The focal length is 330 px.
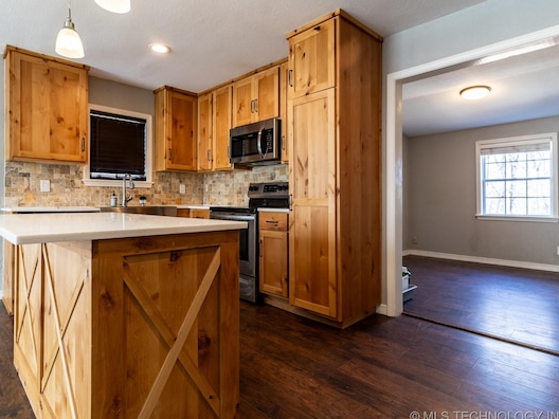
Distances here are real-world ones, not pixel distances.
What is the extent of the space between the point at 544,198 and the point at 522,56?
319 cm

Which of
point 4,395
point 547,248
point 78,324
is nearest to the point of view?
point 78,324

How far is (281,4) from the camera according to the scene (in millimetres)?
2402

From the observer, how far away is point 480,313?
120 inches

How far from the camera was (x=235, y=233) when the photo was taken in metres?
1.43

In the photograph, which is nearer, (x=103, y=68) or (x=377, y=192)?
(x=377, y=192)

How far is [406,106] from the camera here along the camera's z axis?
4675 millimetres

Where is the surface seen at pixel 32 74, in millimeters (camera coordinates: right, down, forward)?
(-2451, -1338, 3113)

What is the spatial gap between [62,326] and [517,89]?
4.94 m

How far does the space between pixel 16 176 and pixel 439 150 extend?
21.4 feet

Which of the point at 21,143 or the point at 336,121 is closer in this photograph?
the point at 336,121

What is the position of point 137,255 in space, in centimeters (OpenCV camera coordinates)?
(-49, 16, 111)

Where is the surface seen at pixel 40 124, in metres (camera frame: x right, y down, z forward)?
(-2.41, -0.86, 3.18)

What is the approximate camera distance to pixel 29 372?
1.64m

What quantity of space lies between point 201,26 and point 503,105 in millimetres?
4180

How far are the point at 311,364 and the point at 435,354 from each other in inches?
32.9

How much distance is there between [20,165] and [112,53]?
1.51 m

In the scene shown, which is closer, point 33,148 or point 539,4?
point 539,4

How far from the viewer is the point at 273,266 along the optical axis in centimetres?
305

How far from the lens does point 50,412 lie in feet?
4.38

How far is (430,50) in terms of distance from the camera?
2.68m

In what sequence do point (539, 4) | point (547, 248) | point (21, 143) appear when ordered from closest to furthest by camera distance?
point (539, 4)
point (21, 143)
point (547, 248)

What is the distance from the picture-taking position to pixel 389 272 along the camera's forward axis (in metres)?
2.93
